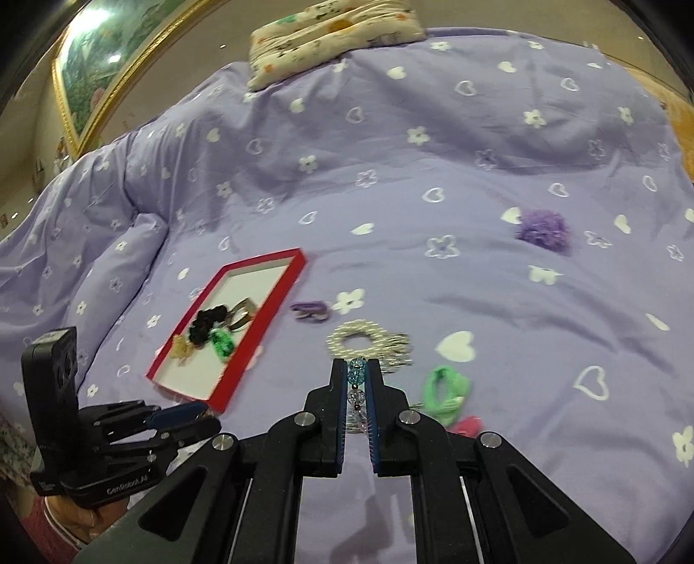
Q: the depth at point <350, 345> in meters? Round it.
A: About 0.28 m
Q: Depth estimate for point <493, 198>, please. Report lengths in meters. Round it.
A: About 0.38 m
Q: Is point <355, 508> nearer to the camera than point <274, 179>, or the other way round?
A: Point <355, 508>
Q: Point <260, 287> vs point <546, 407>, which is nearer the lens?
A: Point <546, 407>
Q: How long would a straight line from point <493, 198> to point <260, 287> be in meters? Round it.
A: About 0.42 m
